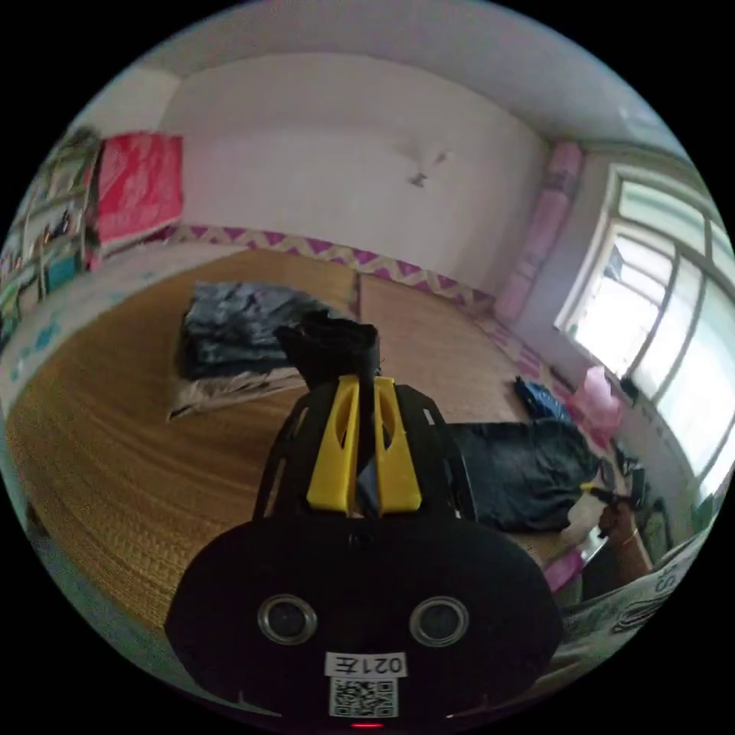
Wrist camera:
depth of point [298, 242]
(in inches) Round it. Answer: 68 inches.
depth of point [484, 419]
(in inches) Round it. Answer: 25 inches.
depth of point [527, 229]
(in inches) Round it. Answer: 62 inches.
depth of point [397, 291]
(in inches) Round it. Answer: 65 inches.
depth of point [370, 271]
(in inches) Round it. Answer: 77 inches.
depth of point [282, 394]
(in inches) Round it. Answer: 18 inches.
